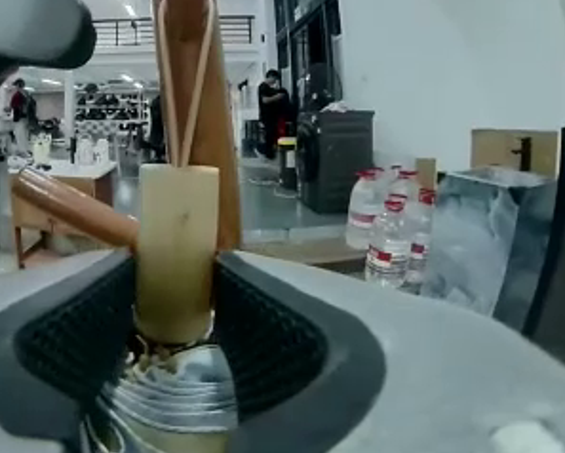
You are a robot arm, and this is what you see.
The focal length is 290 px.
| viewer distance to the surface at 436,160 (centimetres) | 213.4 |
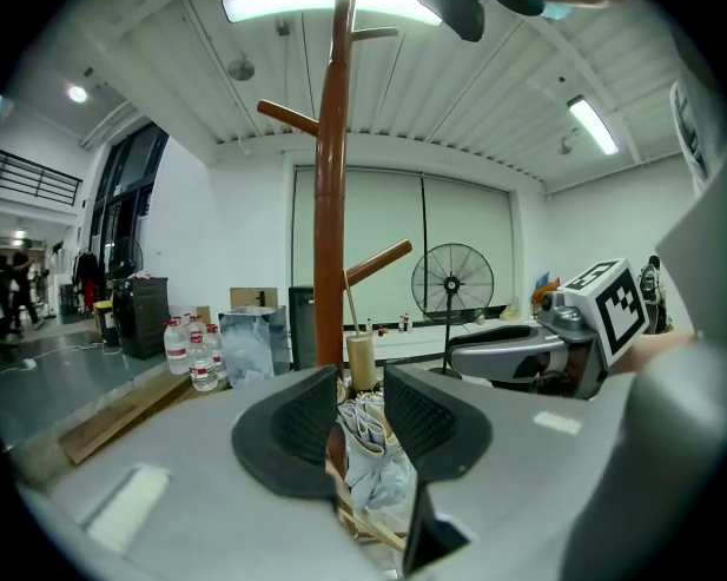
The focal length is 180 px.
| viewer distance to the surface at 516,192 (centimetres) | 215.4 |
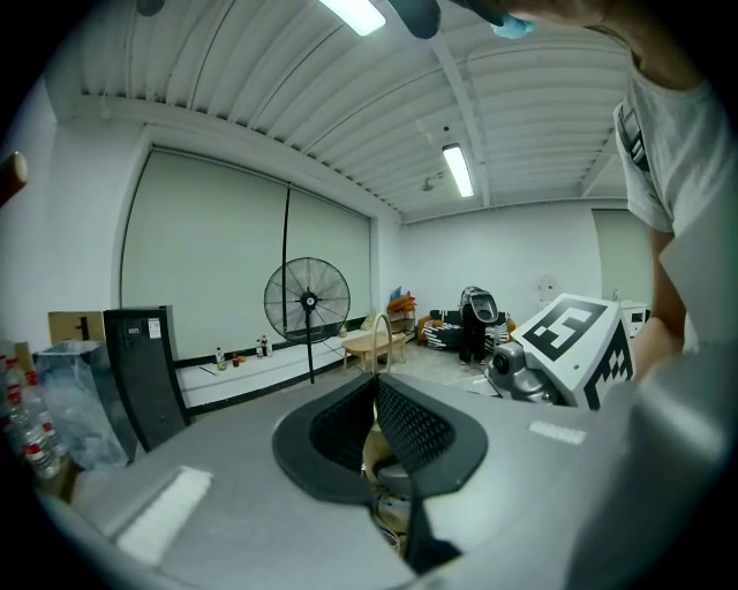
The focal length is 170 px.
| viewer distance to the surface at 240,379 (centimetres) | 132.2 |
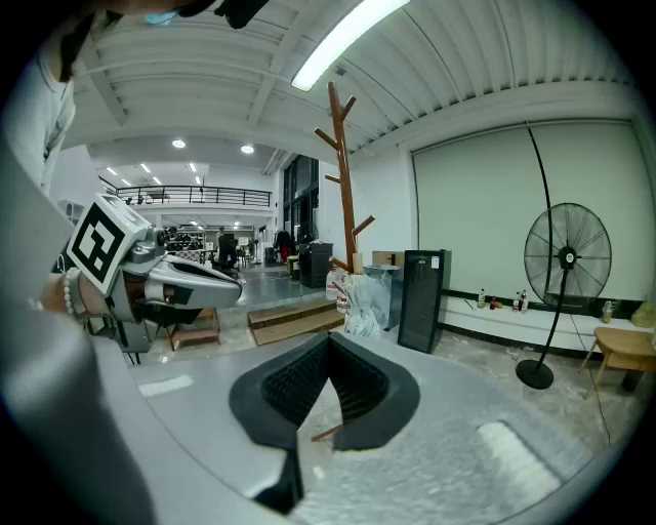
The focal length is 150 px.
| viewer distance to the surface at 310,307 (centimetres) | 214.5 |
